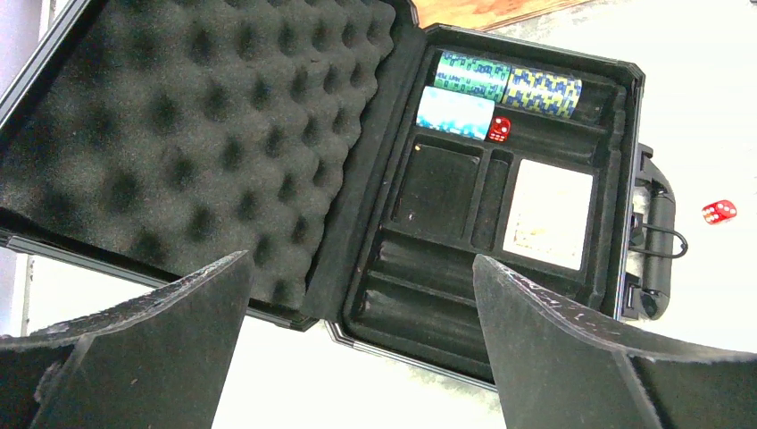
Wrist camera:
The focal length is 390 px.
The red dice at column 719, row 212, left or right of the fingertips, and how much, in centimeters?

Right 31.5 centimeters

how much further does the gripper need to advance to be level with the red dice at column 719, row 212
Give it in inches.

5.7 inches

